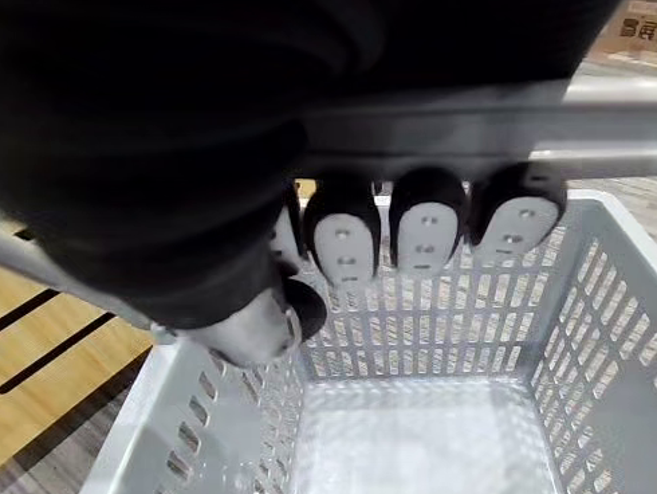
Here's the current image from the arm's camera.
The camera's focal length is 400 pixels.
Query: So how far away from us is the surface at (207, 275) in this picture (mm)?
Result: 67 millimetres
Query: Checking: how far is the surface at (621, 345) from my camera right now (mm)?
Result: 222 millimetres
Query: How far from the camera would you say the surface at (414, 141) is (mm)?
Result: 78 millimetres
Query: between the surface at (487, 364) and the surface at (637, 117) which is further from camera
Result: The surface at (487, 364)
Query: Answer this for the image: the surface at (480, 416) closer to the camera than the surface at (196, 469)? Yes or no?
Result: No
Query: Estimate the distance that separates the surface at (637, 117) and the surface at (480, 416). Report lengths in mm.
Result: 351 millimetres
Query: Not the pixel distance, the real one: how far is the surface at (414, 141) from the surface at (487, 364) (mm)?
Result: 352 millimetres
